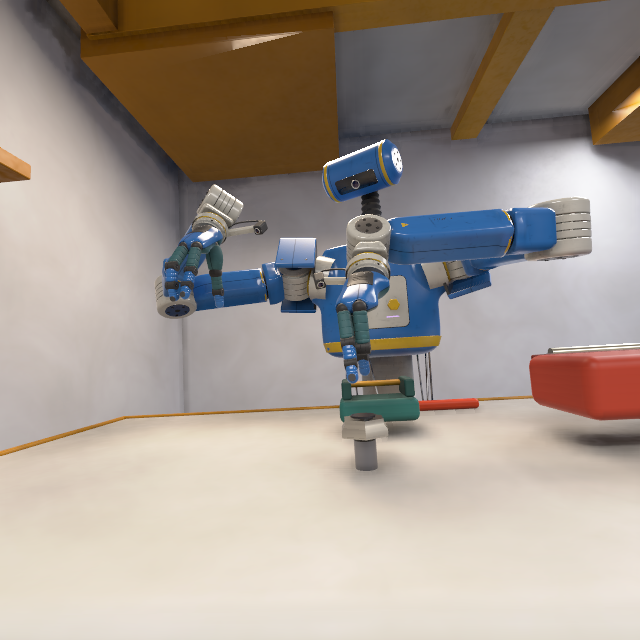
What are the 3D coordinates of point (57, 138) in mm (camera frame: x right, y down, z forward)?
(-1060, -733, 1491)

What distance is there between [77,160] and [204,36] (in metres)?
0.747

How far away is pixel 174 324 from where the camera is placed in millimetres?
2407

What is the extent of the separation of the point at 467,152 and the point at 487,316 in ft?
3.642

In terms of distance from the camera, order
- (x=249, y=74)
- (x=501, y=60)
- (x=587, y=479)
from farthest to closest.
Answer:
(x=501, y=60), (x=249, y=74), (x=587, y=479)

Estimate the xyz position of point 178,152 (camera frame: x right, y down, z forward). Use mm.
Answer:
(-829, -981, 2163)

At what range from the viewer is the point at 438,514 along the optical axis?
0.276 m

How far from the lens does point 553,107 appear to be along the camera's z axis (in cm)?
235.2

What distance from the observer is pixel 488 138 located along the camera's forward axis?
97.48 inches

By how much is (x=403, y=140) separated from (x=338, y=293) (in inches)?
78.25

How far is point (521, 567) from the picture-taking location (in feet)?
0.673

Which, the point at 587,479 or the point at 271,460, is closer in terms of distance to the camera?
the point at 587,479

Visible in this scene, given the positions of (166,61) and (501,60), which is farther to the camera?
(501,60)

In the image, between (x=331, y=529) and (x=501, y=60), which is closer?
(x=331, y=529)

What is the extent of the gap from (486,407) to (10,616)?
73.1cm

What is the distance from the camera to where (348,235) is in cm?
56.5

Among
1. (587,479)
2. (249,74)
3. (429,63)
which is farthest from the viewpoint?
(429,63)

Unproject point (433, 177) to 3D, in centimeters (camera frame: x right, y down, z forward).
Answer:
(76.2, -95.7, 248.0)

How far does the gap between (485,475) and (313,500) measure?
16.8 cm

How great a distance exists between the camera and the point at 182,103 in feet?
5.761

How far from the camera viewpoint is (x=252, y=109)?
5.997 feet

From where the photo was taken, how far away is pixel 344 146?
2.544 meters

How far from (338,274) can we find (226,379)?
1.694 metres
